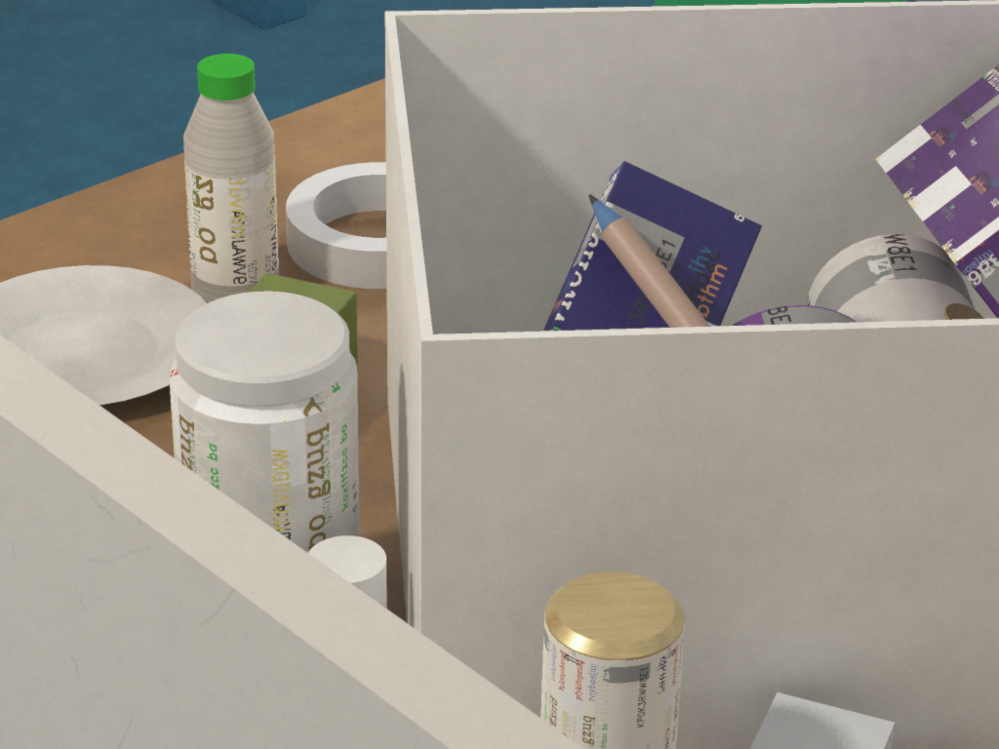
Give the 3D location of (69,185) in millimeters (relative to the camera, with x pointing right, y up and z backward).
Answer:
(-540, 237, -3227)

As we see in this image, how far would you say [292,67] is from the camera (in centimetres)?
352.9

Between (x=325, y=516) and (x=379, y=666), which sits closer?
(x=379, y=666)

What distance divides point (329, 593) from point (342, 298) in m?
0.778

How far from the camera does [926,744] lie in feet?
3.584

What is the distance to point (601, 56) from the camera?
4.049ft

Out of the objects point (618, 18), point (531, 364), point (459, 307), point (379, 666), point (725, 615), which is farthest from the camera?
point (459, 307)

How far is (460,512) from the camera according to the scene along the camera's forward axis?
1008 mm

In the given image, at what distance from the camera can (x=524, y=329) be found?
131.2cm

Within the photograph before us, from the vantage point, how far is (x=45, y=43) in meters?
3.581

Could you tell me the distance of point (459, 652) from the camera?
1045 millimetres

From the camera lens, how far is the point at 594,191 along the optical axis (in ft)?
4.177

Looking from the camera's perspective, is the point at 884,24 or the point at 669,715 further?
the point at 884,24

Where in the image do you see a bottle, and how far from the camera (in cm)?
(229, 181), 136.8 cm

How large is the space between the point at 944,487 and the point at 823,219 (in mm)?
299

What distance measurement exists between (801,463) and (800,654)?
0.096 metres

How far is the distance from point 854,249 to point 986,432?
9.38 inches

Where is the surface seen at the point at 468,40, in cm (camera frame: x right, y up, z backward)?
(-1.5, 15.9, -122.4)
